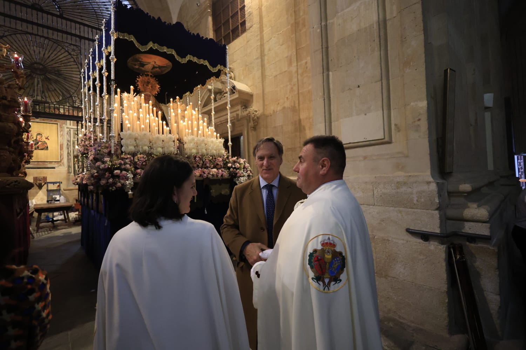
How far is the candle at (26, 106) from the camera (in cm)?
501.6
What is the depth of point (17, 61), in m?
4.359
